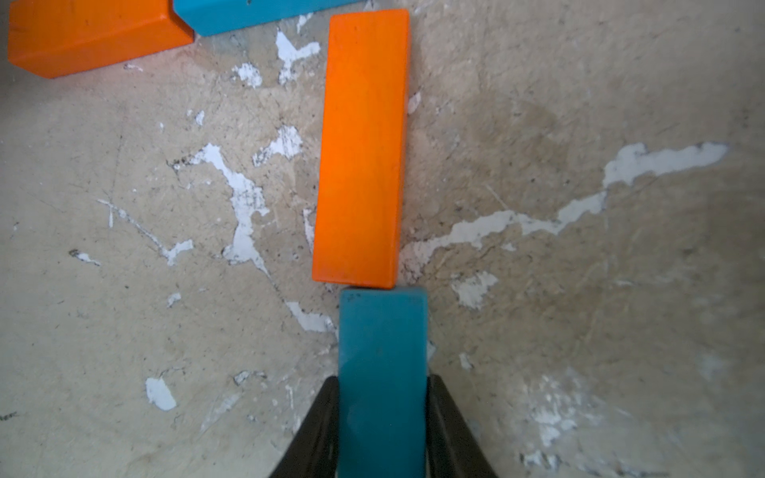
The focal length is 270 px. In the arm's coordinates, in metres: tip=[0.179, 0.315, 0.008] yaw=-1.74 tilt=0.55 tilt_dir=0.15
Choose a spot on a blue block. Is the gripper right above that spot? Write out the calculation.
Blue block: at (383, 339)
Where the gripper would land: (381, 392)
Gap right in the image ≈ 0.002 m
Gap up in the image ≈ 0.020 m
Image right, in the arm's axes = (cos(yaw), sin(yaw)) = (cos(-1.74), sin(-1.74)) = (-0.168, -0.986)
Image up, in the arm's axes = (-sin(yaw), cos(yaw)) = (0.986, -0.168)
Move = gap right × image right + gap up × image up = 0.002 × (-0.168, -0.986) + 0.020 × (0.986, -0.168) = (0.019, -0.005) m
Goal = tip + move = (0.179, 0.315) + (0.019, -0.005) = (0.198, 0.310) m
Length of the move = √(0.019² + (-0.005)²) = 0.01965 m
Lined up (within 0.02 m)? 0.01965 < 0.02, so yes
